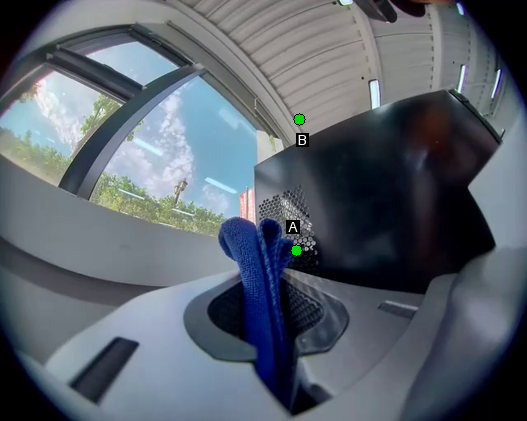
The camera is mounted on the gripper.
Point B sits 222 centimetres from the camera.
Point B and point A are 295 centimetres apart.
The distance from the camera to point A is 12 centimetres.
